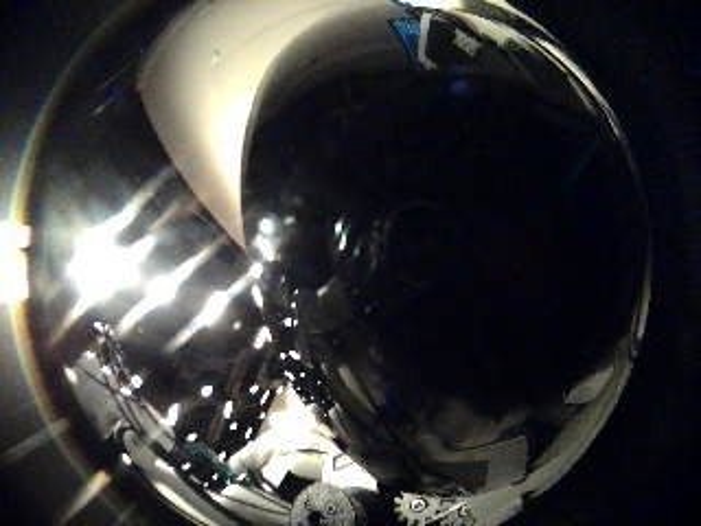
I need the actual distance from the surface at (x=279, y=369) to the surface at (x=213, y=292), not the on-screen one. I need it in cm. ~365.1 cm.
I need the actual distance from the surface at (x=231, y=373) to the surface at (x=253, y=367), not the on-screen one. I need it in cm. ~72.2 cm.
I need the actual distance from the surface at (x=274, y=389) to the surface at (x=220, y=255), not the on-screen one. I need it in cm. ~483.2 cm.
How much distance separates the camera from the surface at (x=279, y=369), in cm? ~463.3 cm.
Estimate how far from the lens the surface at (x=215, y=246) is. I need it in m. ~2.585 m.
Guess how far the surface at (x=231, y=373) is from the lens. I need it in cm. ~296.8 cm.
